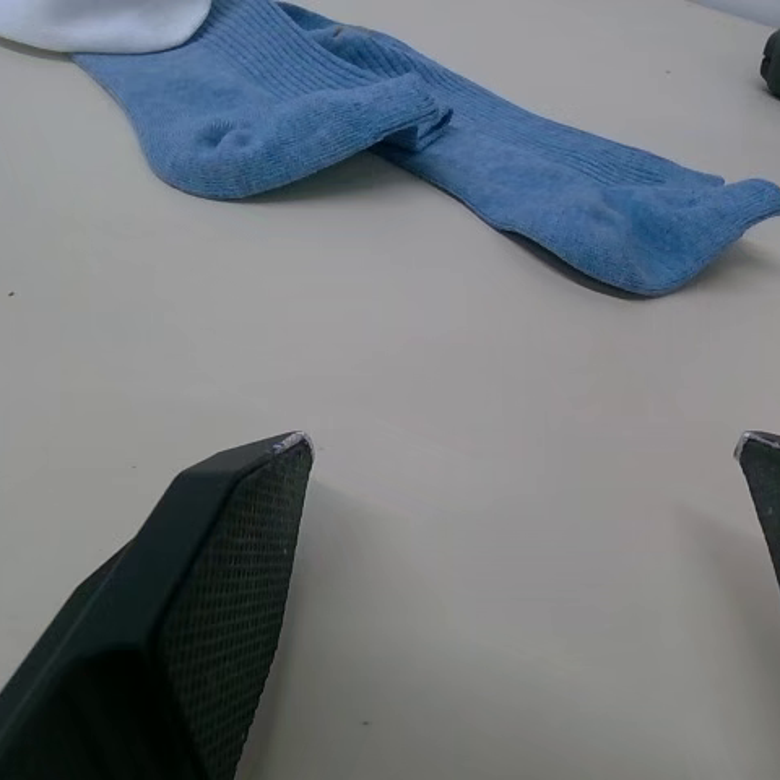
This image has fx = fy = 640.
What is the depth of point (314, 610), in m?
0.098
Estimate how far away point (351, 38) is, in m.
0.252
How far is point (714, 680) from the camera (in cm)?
9.6
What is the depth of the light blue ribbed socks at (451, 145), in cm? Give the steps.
True size ≈ 24.5 cm
Edge pixels: (75, 61), (771, 217)
Size in pixels = √((771 - 75)² + (217 - 61)²) = 713 px
Distance from the camera = focal length × true size / size in pixels = 640 × 24.5 / 713 = 22.0 cm
